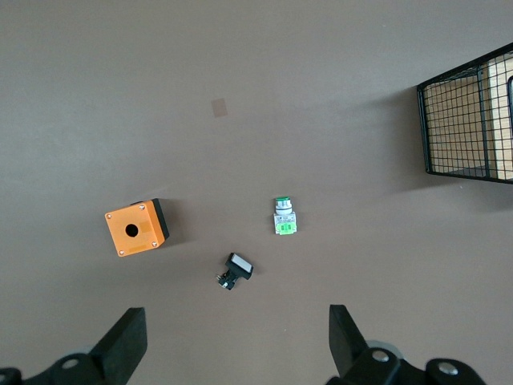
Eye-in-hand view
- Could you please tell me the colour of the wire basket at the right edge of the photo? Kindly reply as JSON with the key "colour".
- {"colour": "black"}
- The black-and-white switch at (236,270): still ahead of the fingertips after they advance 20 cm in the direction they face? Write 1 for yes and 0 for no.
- 1
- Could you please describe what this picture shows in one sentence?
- A few small objects, including a box-shaped one with a round dark spot, lie on a plain grey surface, with a wire basket at the right and black gripper parts along the bottom edge.
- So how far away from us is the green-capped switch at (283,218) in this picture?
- approximately 54.4 cm
